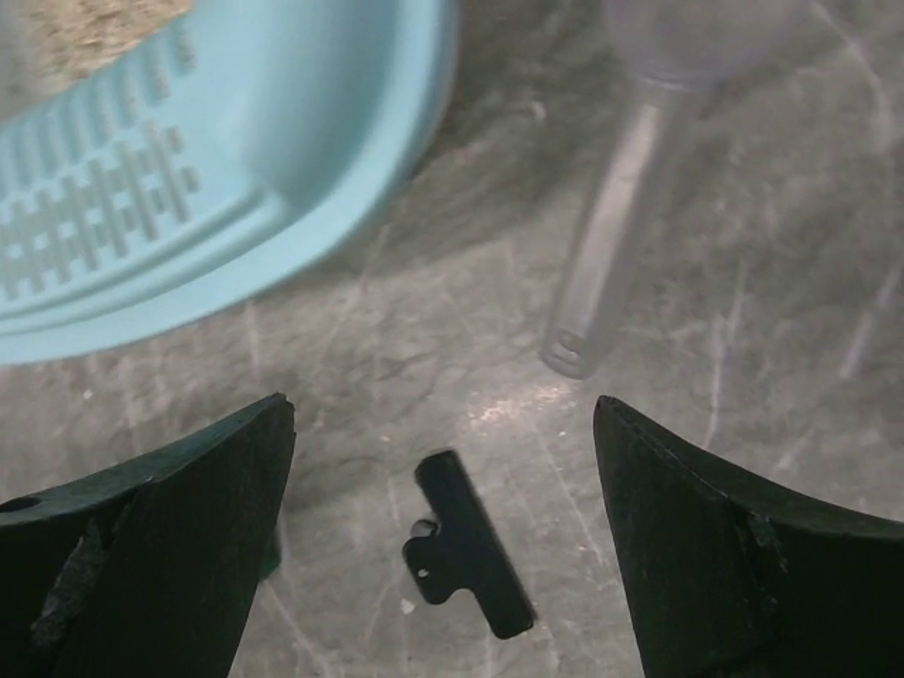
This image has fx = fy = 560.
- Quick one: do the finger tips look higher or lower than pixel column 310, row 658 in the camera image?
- Higher.
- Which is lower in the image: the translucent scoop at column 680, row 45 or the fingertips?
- The fingertips.
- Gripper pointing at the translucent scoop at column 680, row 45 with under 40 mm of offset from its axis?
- No.
